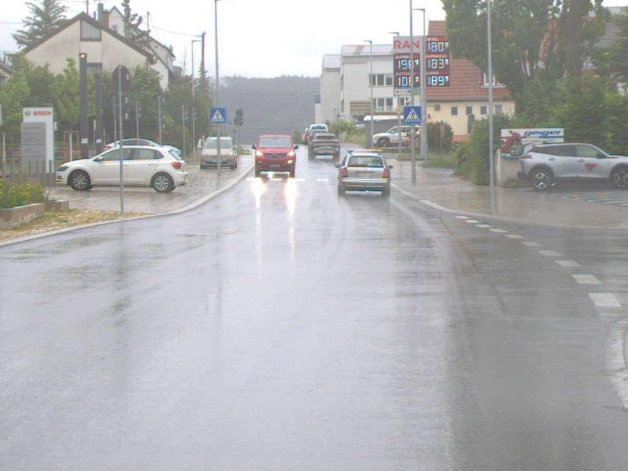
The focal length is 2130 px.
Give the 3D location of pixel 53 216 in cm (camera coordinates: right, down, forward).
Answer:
(-517, -38, 4248)

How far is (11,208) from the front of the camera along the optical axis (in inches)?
1545

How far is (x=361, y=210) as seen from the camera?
6886 centimetres

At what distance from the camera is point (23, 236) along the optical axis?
120 ft

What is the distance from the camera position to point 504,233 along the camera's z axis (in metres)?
42.3

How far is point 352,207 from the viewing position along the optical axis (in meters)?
69.0

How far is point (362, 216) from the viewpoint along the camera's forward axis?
68851mm

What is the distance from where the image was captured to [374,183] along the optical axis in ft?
225

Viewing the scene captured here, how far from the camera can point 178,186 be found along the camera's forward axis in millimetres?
65826

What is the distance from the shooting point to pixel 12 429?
11.5m

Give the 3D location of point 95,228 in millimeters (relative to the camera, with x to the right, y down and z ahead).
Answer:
(-4044, -127, 39614)
